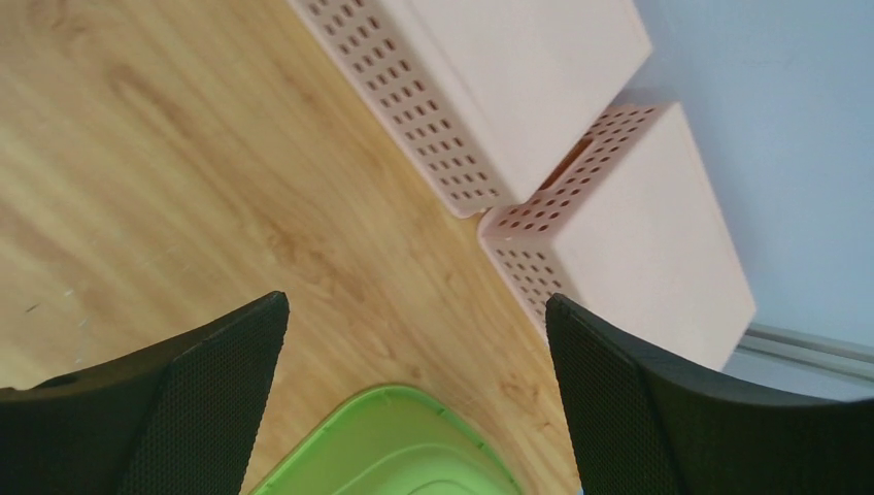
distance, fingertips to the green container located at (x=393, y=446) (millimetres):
187
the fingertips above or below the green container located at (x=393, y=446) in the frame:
above
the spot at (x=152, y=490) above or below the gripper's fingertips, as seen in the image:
below
